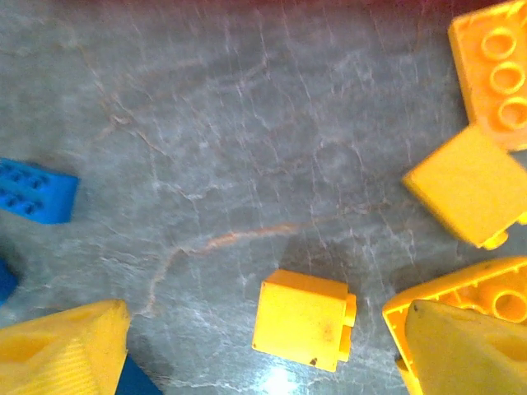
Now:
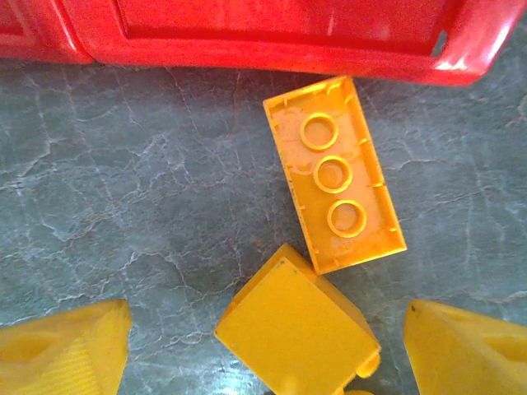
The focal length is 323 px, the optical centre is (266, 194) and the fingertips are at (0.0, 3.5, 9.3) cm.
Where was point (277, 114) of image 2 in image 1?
[463, 31]
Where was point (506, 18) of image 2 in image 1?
out of view
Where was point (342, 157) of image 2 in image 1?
[516, 64]
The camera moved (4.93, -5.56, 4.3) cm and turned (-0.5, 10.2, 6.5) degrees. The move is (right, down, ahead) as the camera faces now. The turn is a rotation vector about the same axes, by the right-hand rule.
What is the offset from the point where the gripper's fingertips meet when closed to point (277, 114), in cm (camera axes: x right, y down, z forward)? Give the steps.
In image 1: (463, 31)
Lens distortion: small
Corrected for the turn = (463, 31) rotated by (0.5, -10.2, -6.5) degrees = (374, 24)
Shift in x = 374 - 277 = 97 px
Pixels from centre = 374 - 266 = 108 px
Depth = (focal length * move right - pixels from centre * move ahead) / shift = (323 * 4.93 - 108 * 4.3) / 97 = (1592.39 - 464.4) / 97 = 1127.99 / 97 = 11.6 cm
Right of the camera = (x - centre x) * depth / focal length = (277 - 266) * 11.6 / 323 = 0.4 cm
Down from the camera = (y - centre y) * depth / focal length = (114 - 194) * 11.6 / 323 = -2.9 cm
From the fingertips = (right, down, depth) - fingertips = (0.4, -2.9, 11.6) - (0.0, 3.5, 9.3) = (0.4, -6.4, 2.3) cm
Would closing now pinch that exact spot? no
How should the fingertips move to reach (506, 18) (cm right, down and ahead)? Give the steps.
In image 1: out of view, so can't triangulate
Depth by eye ~ 7.8 cm
Right of the camera = (x - centre x) * depth / focal length = (506 - 266) * 7.8 / 323 = 5.8 cm
Down from the camera = (y - centre y) * depth / focal length = (18 - 194) * 7.8 / 323 = -4.3 cm
From the fingertips = (right, down, depth) - fingertips = (5.8, -4.3, 7.8) - (0.0, 3.5, 9.3) = (5.8, -7.8, -1.5) cm
Would closing now pinch that exact spot? no
